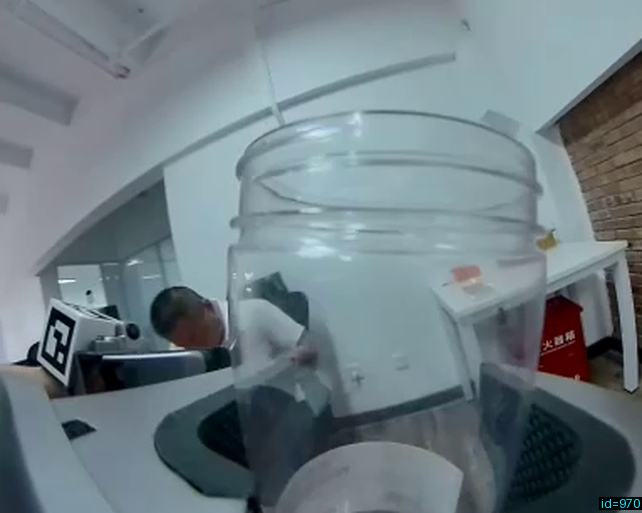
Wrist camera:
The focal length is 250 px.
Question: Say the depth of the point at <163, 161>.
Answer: 1769 mm

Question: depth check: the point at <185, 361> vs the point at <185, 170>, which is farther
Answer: the point at <185, 170>

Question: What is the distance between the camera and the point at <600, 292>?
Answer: 874 mm

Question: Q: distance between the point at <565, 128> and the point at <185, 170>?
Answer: 2446 mm

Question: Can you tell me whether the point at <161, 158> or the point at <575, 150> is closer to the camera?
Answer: the point at <575, 150>

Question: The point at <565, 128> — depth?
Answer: 830 mm

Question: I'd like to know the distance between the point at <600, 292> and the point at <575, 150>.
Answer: 833 mm

